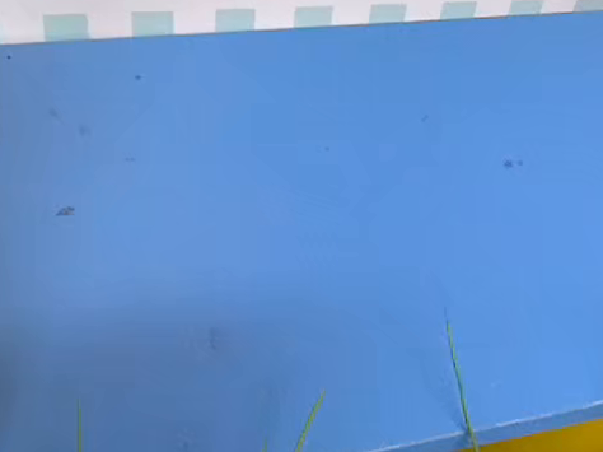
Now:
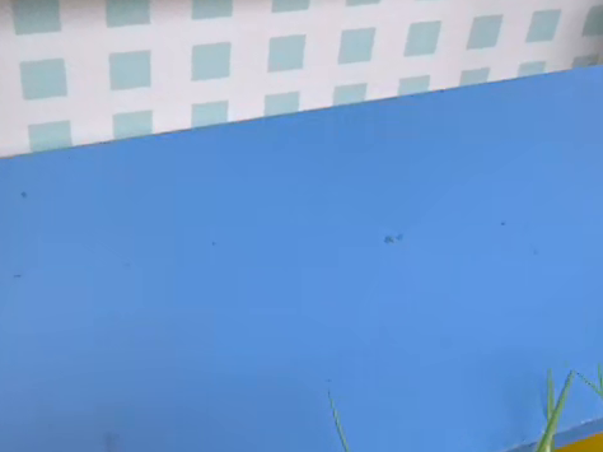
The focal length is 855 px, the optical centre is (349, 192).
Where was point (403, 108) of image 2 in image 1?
[524, 30]
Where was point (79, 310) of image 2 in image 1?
[188, 202]
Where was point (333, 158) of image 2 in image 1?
[455, 73]
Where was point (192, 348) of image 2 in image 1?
[301, 254]
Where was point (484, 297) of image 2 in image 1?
out of view
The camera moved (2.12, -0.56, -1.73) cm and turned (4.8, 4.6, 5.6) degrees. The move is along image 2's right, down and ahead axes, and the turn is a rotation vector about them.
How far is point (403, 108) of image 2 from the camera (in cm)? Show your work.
Same point in image 1: (524, 30)
Lens distortion: small, but non-square pixels can throw off triangulation
Estimated depth: about 46.1 cm
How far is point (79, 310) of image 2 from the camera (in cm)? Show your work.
Same point in image 1: (188, 202)
Lens distortion: small, but non-square pixels can throw off triangulation
Estimated depth: about 33.8 cm
